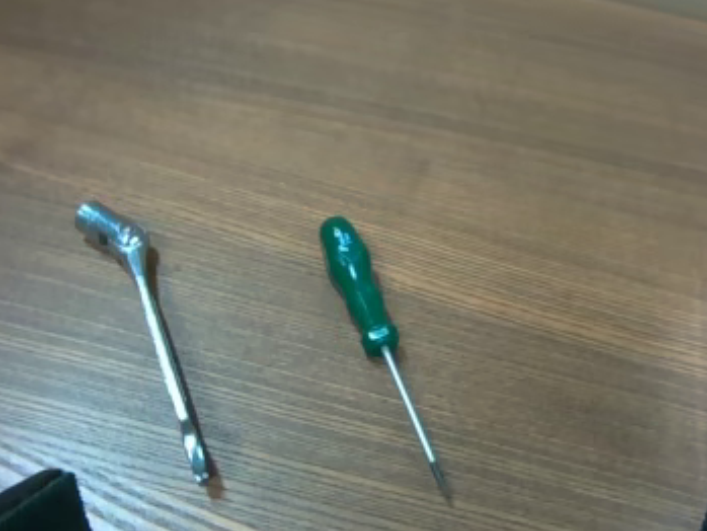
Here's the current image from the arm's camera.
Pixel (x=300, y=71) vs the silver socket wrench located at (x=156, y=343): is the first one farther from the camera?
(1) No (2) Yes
2

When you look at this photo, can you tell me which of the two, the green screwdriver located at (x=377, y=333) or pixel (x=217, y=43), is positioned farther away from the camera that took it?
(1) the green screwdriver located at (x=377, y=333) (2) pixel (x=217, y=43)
2

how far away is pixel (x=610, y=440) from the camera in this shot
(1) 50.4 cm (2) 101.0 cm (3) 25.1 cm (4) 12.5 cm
3

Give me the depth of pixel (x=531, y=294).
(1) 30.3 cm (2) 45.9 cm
1

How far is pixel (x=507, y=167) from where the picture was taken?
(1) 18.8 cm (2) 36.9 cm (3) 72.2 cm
2

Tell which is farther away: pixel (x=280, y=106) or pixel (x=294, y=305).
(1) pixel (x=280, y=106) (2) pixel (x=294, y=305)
1

